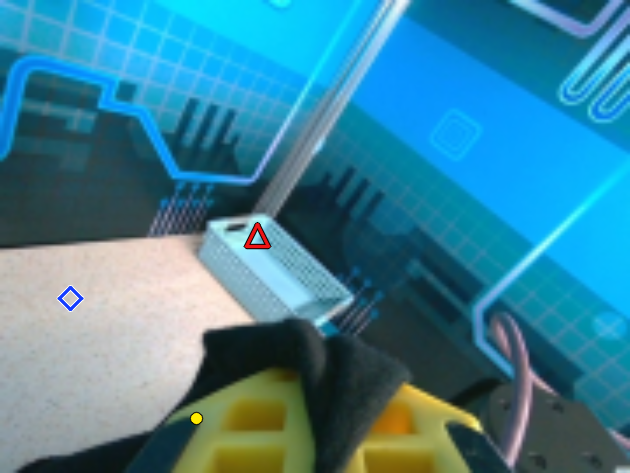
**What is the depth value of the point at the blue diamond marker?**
approx. 55.3 cm

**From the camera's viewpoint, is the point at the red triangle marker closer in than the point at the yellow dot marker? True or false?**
false

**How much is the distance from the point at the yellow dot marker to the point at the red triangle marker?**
approx. 88.2 cm

